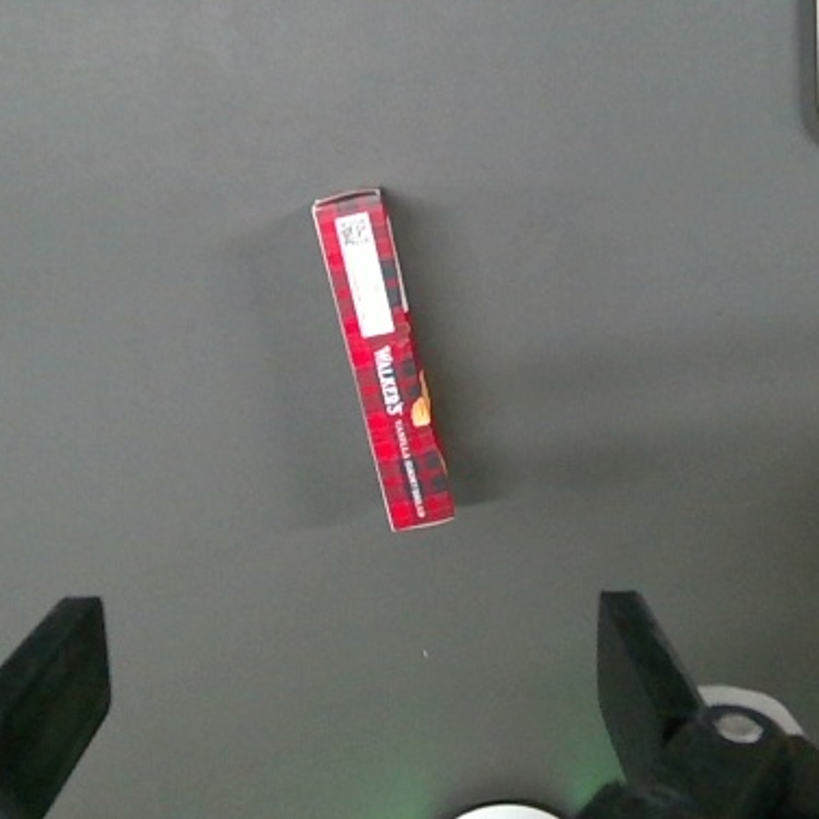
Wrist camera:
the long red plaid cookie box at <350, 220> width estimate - 1.5 inches
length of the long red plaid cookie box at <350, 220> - 8.5 inches
